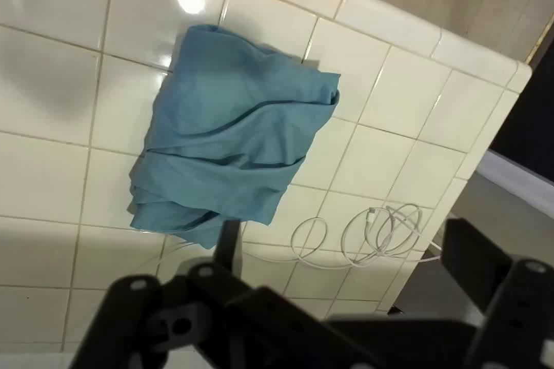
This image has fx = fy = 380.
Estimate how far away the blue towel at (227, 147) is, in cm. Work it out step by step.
Real size ~ 18.2 cm
Endpoints: (152, 118), (294, 174)
Size in the image = sqrt((294 - 152)**2 + (174 - 118)**2) = 153 px
Distance from the camera = focal length * real size / size in the image = 380 * 18.2 / 153 = 45.2 cm
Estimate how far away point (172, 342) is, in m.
0.114
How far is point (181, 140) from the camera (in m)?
0.419
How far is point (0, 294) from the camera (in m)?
0.520
